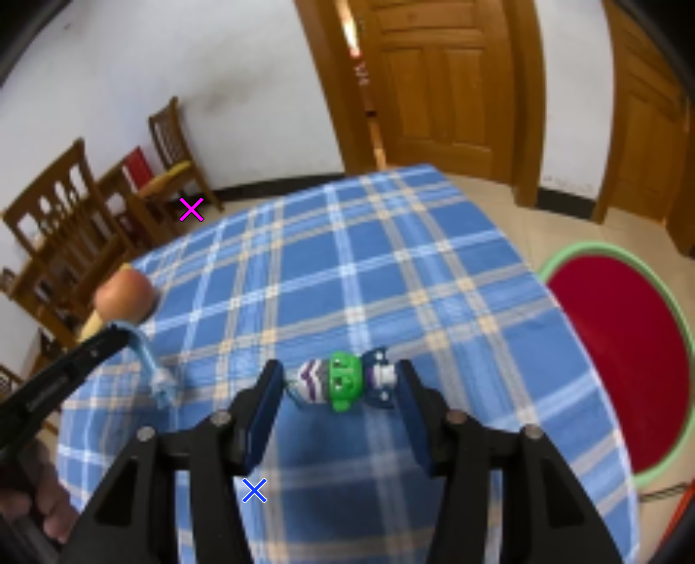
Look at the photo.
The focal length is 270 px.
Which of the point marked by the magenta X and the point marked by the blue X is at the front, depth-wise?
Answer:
The point marked by the blue X.
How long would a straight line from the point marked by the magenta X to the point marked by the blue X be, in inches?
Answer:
87.0 inches.
